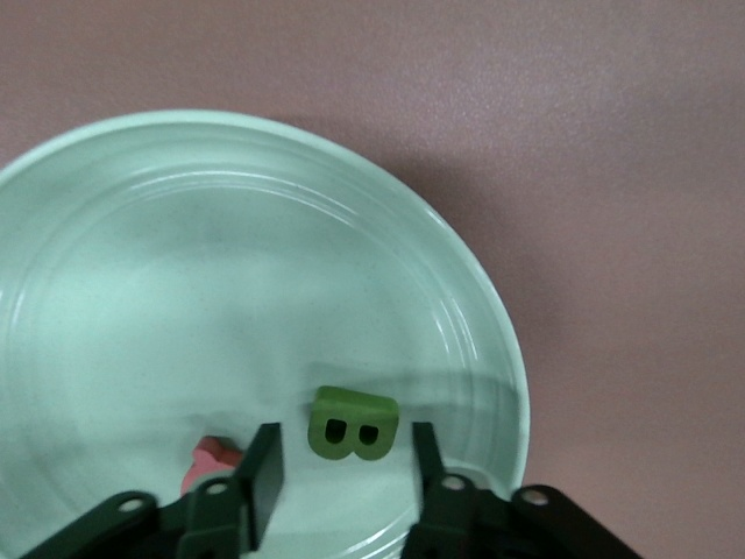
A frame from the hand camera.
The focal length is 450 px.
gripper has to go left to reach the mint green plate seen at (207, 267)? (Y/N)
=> Y
